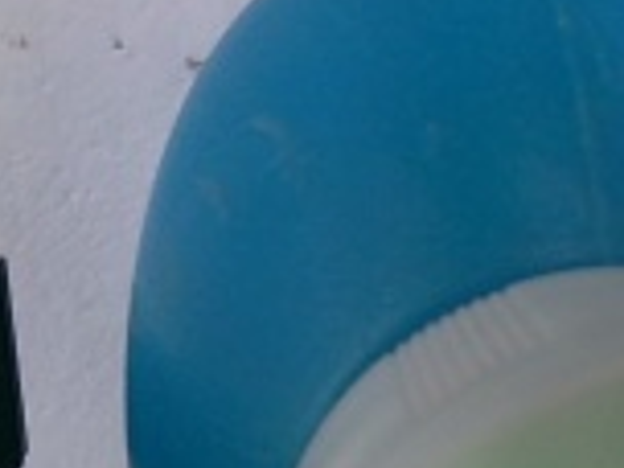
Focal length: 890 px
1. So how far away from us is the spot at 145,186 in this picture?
Approximately 213 millimeters
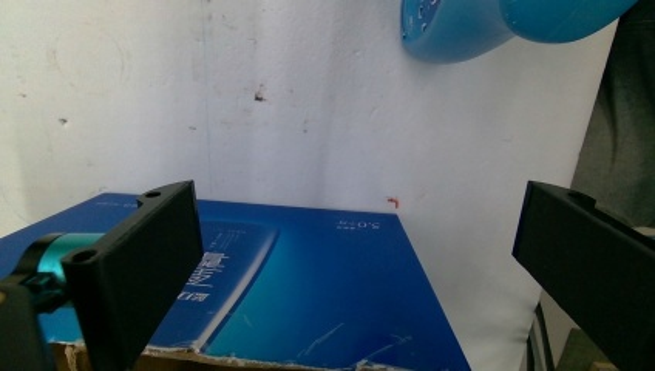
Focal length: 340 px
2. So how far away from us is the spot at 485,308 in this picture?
Approximately 300 millimeters
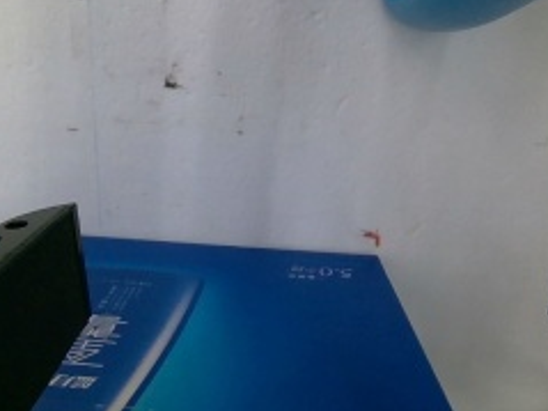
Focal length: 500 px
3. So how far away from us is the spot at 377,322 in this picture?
Approximately 202 millimeters
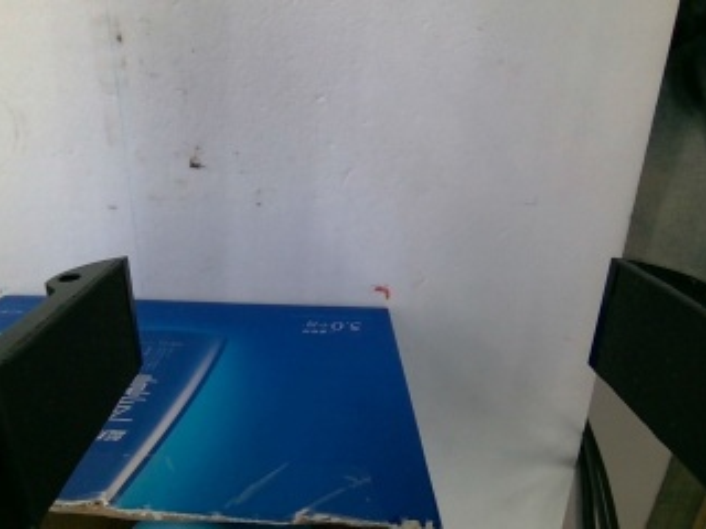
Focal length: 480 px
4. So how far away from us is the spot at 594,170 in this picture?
Approximately 279 millimeters
